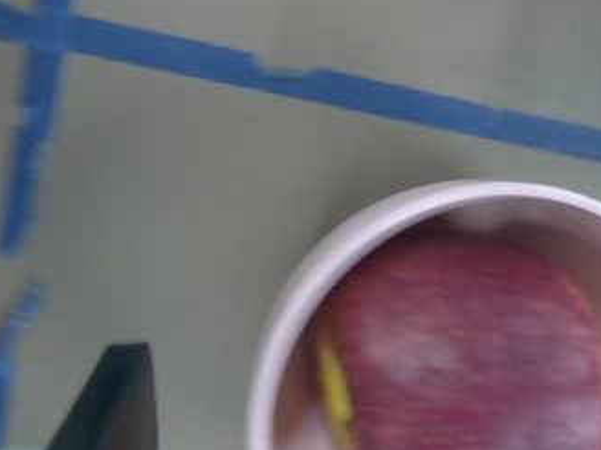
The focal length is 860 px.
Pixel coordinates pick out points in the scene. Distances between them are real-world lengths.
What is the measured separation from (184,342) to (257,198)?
0.047 metres

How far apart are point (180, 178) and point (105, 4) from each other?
0.051 meters

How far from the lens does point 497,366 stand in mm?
201

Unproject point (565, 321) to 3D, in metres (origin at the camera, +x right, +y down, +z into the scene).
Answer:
(0.065, 0.023, 0.208)

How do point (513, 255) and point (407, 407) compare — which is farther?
point (513, 255)

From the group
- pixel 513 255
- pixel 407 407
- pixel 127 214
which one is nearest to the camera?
pixel 407 407

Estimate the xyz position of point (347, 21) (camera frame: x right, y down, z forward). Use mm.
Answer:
(13, -57, 234)

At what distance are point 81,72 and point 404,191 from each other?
0.096m

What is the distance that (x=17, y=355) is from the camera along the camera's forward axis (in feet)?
0.807

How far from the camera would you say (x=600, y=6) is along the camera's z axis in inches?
9.63

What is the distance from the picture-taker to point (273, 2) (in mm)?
230

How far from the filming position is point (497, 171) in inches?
9.99

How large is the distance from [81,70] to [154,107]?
2.1cm

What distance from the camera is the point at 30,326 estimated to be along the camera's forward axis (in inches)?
9.61

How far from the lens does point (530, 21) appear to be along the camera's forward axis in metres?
0.242

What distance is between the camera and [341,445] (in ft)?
0.691

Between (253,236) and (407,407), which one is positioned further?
(253,236)

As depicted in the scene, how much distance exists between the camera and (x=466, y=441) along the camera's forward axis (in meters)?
0.200

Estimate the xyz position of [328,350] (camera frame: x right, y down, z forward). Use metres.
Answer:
(0.007, 0.030, 0.210)

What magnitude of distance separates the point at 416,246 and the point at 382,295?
1.9 centimetres

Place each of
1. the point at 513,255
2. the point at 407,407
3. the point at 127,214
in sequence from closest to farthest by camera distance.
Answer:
the point at 407,407
the point at 513,255
the point at 127,214

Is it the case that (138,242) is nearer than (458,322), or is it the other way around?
(458,322)

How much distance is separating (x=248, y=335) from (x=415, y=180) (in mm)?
67
